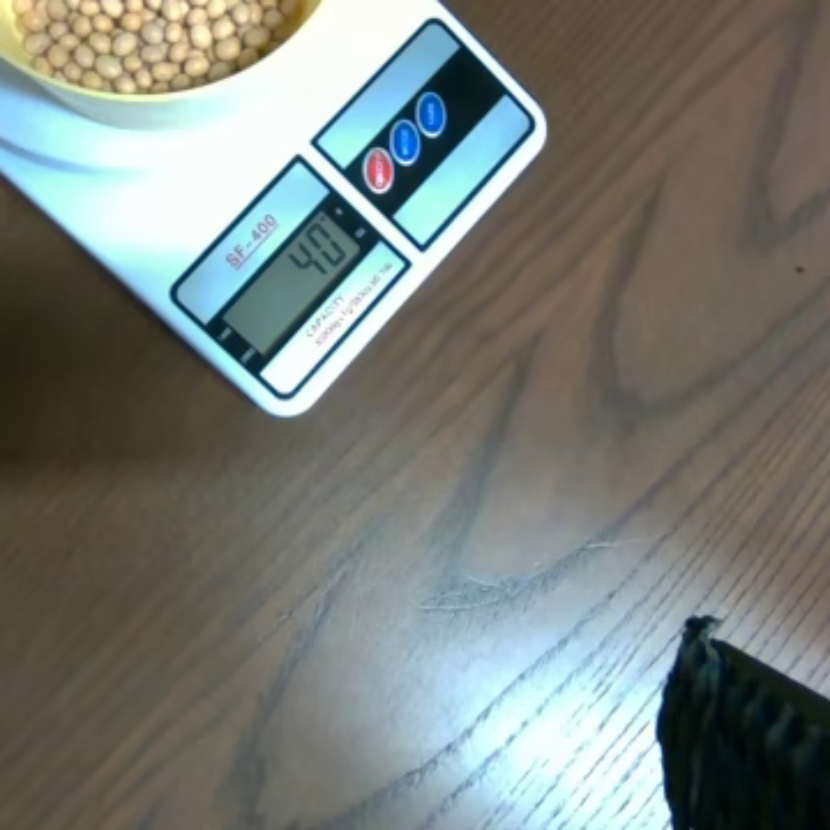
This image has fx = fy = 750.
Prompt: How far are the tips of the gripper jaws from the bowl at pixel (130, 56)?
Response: The Euclidean distance from the gripper fingertips to the bowl at pixel (130, 56) is 202 millimeters.

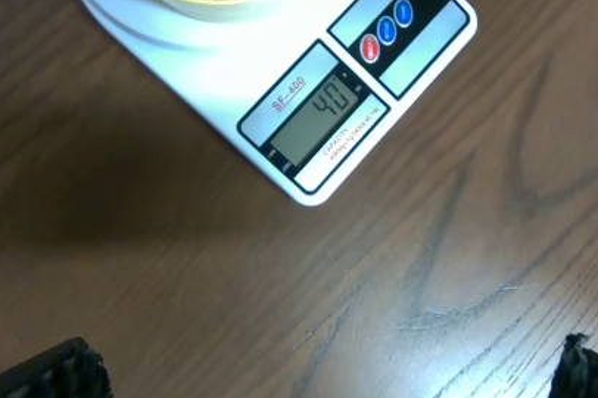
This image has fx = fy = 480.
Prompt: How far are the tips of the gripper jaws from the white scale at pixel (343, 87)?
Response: The Euclidean distance from the gripper fingertips to the white scale at pixel (343, 87) is 195 millimeters.

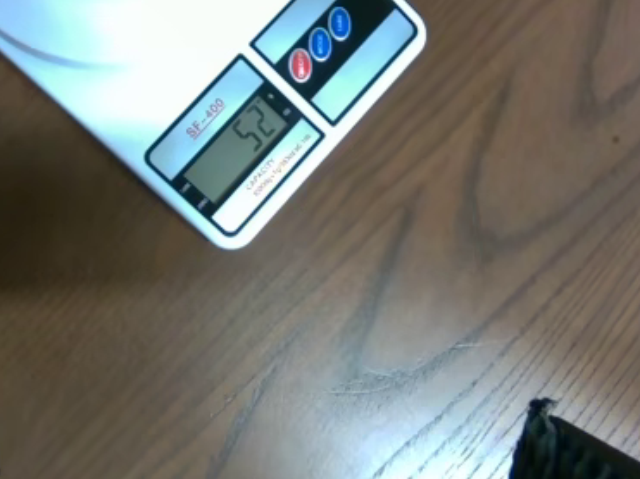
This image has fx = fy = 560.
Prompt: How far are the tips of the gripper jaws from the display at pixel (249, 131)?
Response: The Euclidean distance from the gripper fingertips to the display at pixel (249, 131) is 189 millimeters.

